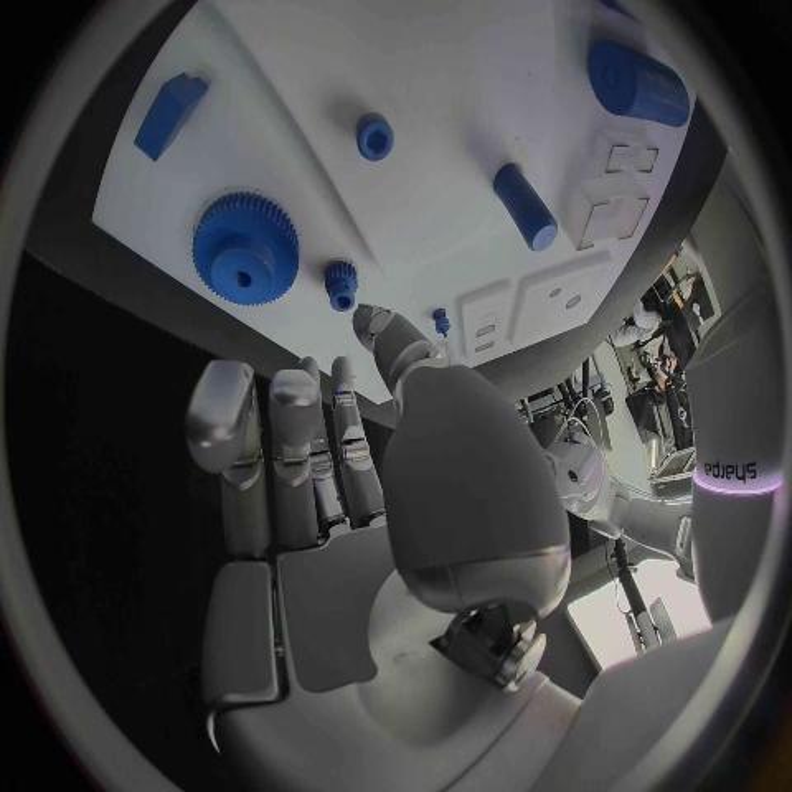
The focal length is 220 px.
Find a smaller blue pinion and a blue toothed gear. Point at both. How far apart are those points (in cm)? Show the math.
Smaller blue pinion: pixel (342, 282), depth ≈ 12.6 cm
Blue toothed gear: pixel (245, 246), depth ≈ 8.4 cm
Gap in the image plane ≈ 4.1 cm
Depth gap = 12.6 - 8.4 = 4.2 cm
Straight-line distance = sqrt(gap in the image plane^2 + depth gap^2) = sqrt(4.1^2 + 4.2^2) = 5.9 cm
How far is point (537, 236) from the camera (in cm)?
7.3
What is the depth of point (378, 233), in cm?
10.4
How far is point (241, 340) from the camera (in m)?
0.16
